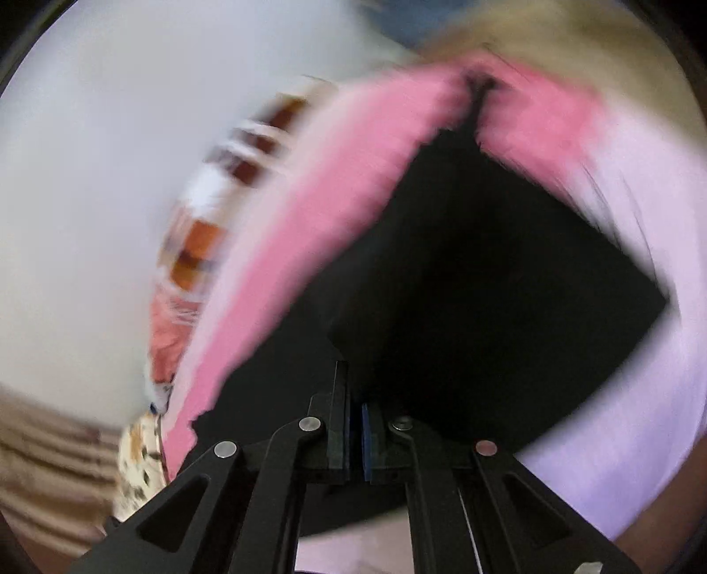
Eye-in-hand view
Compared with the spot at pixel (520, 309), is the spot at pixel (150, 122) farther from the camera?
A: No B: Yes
B
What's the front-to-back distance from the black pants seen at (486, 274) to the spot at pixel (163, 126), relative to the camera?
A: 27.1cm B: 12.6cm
A
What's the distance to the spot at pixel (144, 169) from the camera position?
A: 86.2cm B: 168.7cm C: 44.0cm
C
